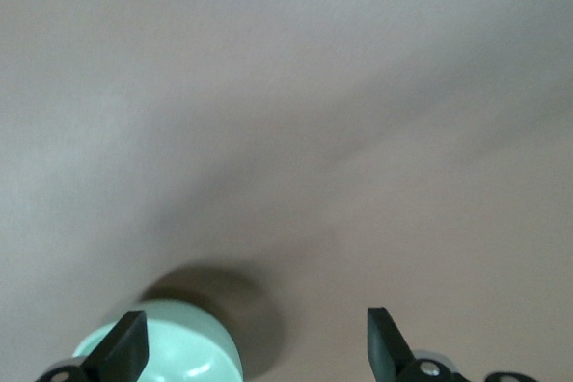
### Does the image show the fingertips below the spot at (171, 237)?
Yes.

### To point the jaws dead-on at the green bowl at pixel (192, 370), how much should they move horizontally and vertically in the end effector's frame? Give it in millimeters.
In the gripper's frame, pointing the fingers straight at the green bowl at pixel (192, 370) calls for a shift of 68 millimeters left and 126 millimeters down.

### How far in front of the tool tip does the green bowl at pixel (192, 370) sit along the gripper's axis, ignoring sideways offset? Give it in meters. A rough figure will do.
To be level with the green bowl at pixel (192, 370), the gripper must still advance 0.15 meters.

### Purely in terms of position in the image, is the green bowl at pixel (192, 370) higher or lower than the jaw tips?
The green bowl at pixel (192, 370) is lower in the image.

